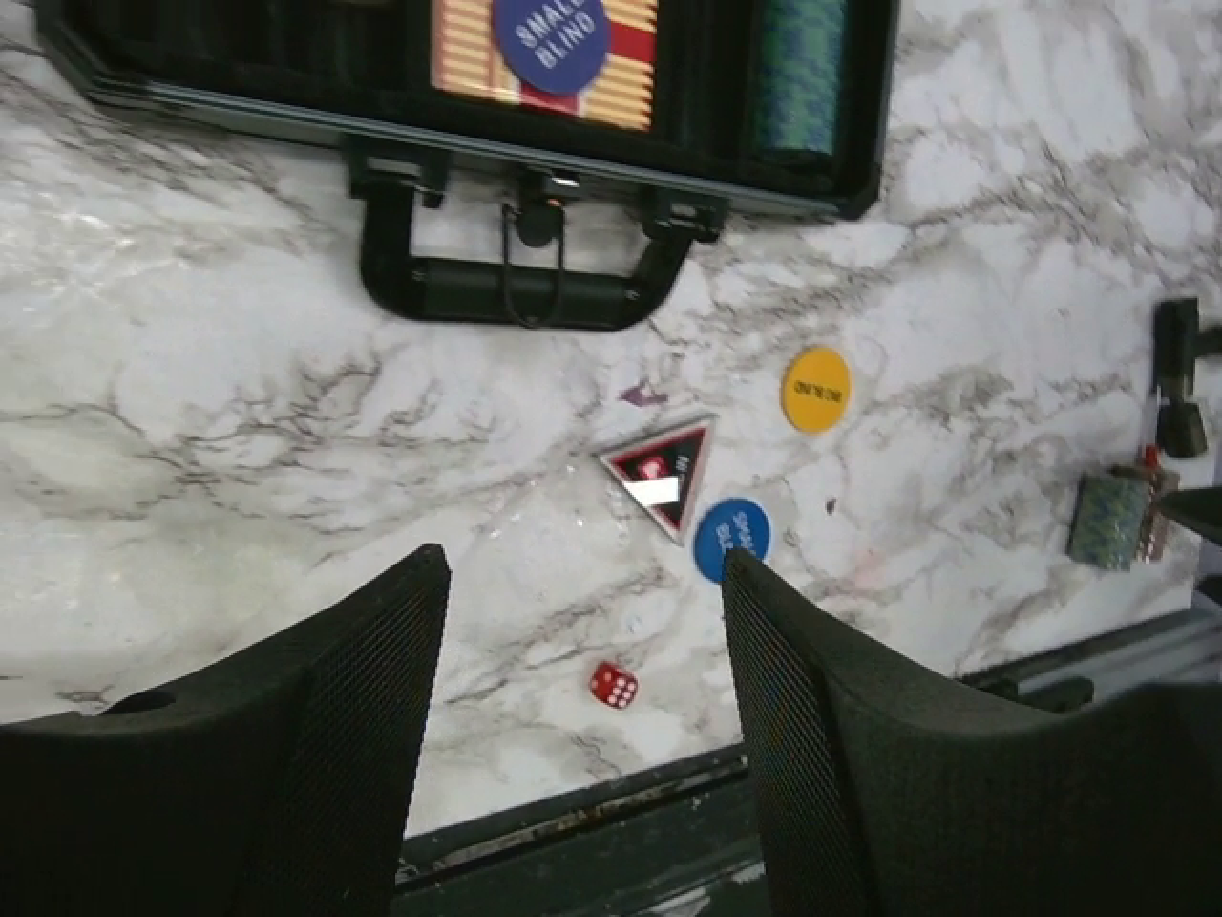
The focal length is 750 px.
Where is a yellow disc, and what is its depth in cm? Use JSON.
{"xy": [816, 390], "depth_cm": 41.8}
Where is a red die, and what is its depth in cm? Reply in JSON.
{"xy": [613, 682], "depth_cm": 37.5}
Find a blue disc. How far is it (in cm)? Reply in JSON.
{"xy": [554, 42], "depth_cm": 28.6}
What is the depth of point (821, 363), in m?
0.416
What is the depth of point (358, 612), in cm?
10.8
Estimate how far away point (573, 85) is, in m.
0.292
